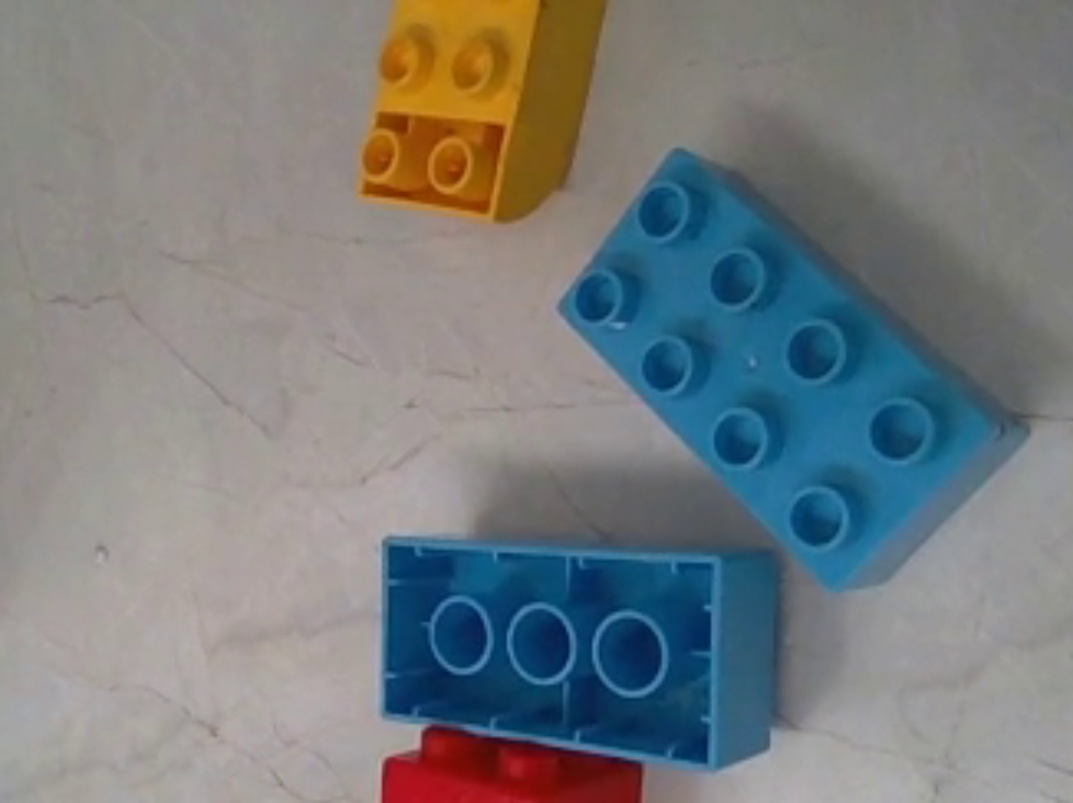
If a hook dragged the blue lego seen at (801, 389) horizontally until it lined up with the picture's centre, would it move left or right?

Left

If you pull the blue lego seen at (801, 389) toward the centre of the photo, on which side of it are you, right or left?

Left

